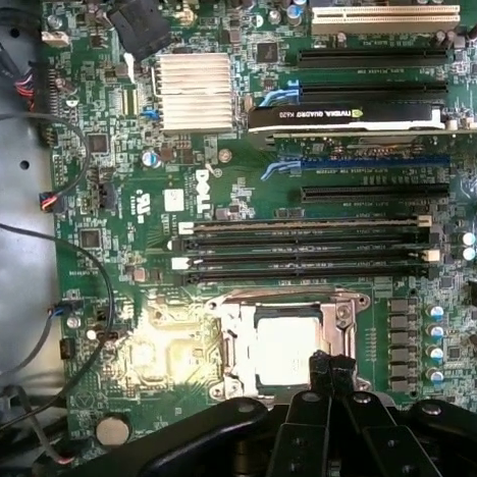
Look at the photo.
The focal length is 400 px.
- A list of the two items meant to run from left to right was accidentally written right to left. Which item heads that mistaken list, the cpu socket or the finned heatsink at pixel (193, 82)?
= the cpu socket
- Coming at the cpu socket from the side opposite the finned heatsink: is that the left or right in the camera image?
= right
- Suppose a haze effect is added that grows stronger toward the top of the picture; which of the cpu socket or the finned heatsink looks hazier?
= the finned heatsink
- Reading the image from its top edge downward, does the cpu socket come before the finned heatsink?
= no
